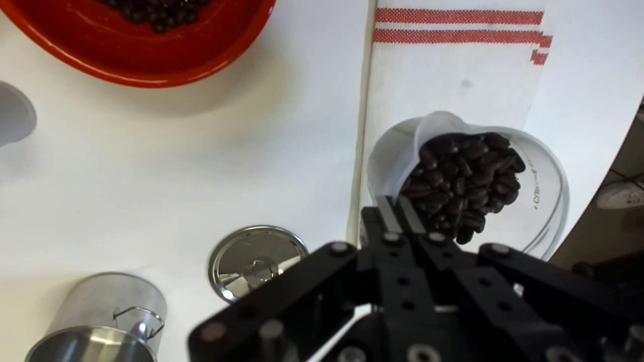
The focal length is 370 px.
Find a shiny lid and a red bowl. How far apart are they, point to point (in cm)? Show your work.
Shiny lid: pixel (258, 252), depth ≈ 34.2 cm
Red bowl: pixel (112, 48), depth ≈ 23.7 cm
Offset in the image plane ≈ 16.9 cm
Depth offset = 34.2 − 23.7 = 10.5 cm
Distance = √(offset in the image plane² + depth offset²) = √(16.9² + 10.5²) = 19.9 cm
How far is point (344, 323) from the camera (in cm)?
12.3
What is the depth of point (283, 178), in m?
0.32
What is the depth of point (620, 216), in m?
1.35
